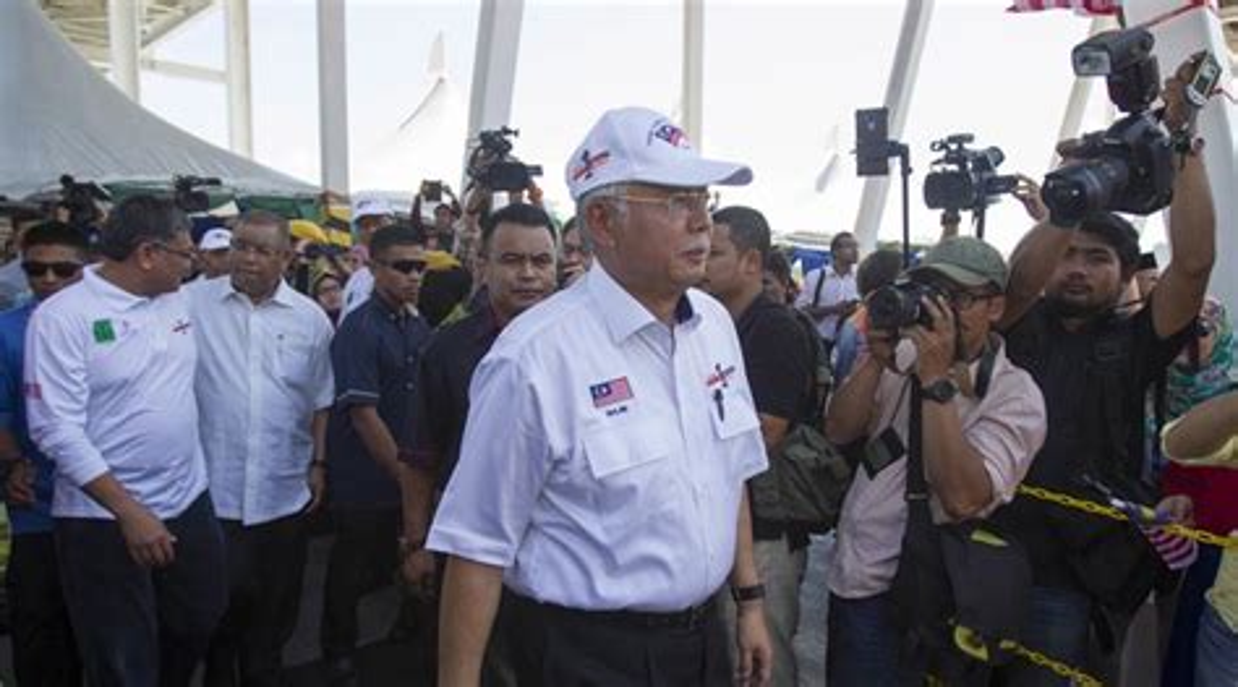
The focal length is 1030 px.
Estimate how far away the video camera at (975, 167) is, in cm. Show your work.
Opposite edges: (923, 181), (1017, 181)
Real size ~ 29.9 cm
Size in the image = 1017 - 923 = 94 px
Depth = focal length * real size / size in the image = 1030 * 29.9 / 94 = 327.6 cm
